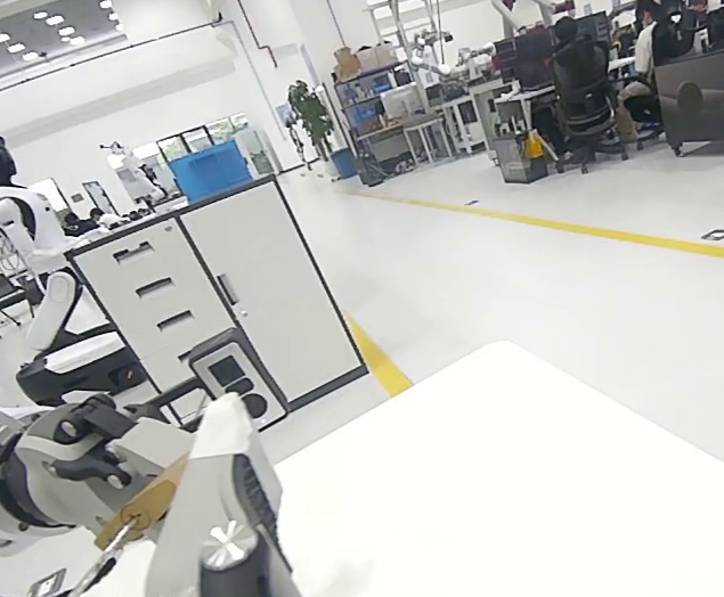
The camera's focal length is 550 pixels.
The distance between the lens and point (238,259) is 99.9 in.
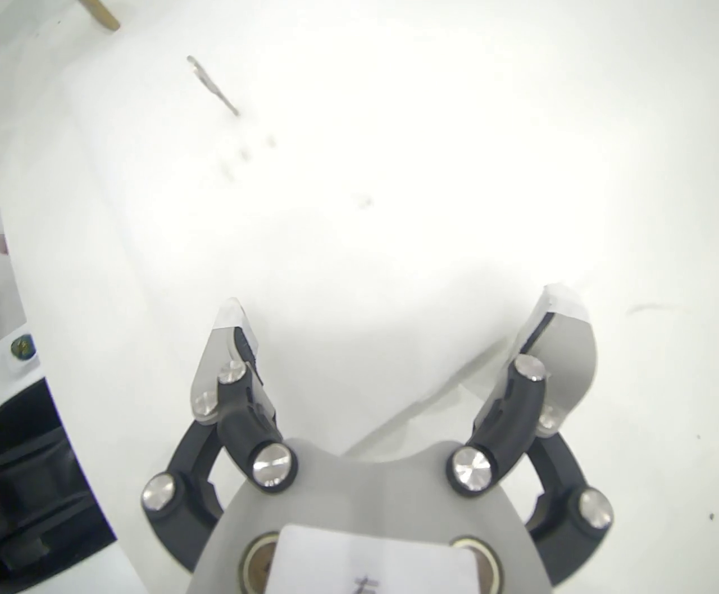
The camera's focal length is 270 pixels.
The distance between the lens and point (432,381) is 5.0 in.
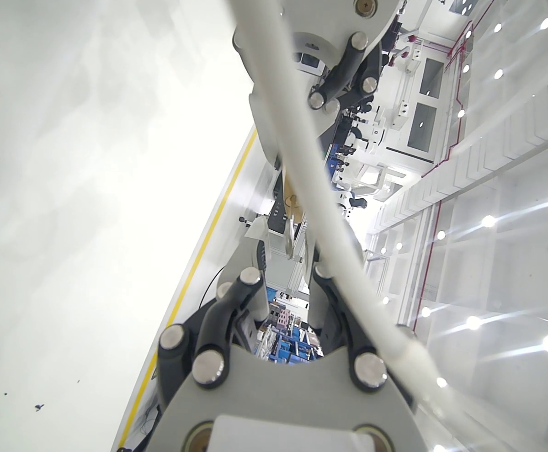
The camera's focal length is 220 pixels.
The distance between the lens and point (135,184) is 11.1 in.
